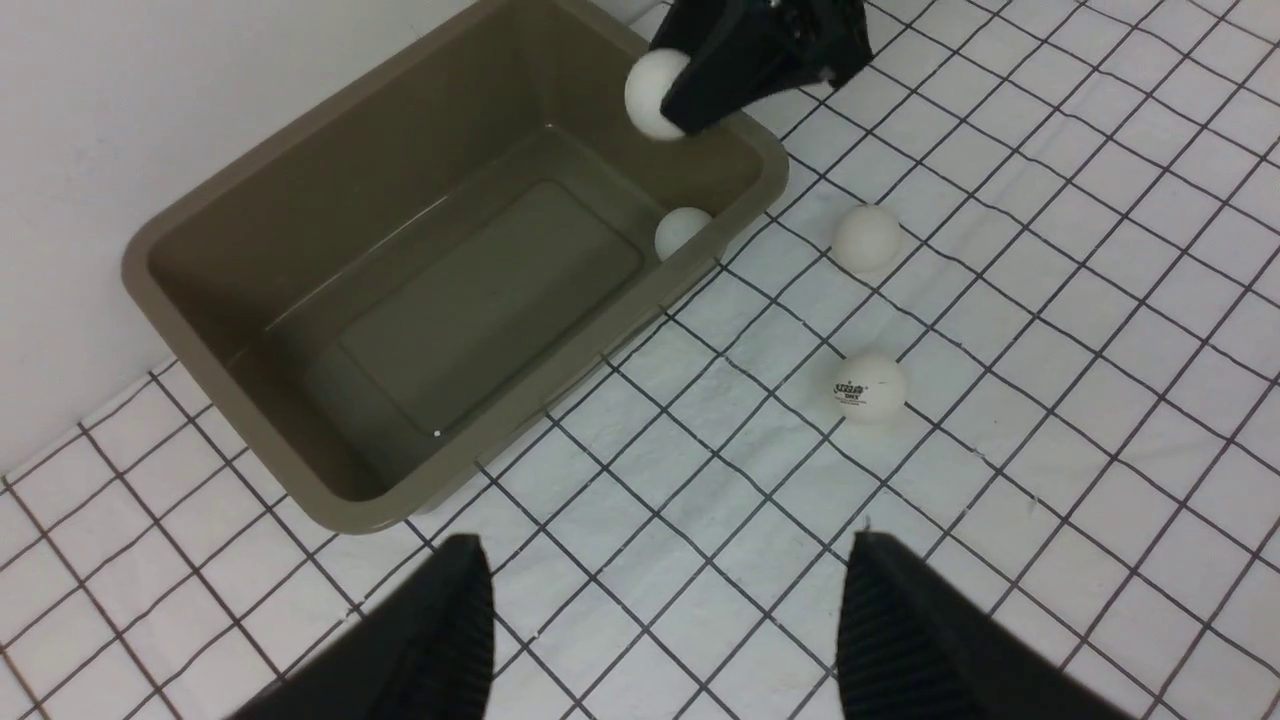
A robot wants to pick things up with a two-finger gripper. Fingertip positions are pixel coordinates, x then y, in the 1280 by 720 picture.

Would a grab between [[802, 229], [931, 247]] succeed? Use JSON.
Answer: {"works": false, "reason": "blocked"}

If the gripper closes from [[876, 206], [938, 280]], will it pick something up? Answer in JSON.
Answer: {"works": false, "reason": "slips"}

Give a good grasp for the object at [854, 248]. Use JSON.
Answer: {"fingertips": [[859, 203], [873, 283]]}

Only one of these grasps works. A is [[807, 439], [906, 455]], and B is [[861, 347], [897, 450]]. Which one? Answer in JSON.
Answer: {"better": "B", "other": "misses"}

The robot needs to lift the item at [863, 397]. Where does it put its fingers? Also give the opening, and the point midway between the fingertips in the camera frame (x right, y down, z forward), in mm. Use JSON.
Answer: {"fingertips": [[812, 383], [918, 418]], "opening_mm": 60, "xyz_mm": [122, 16, 501]}

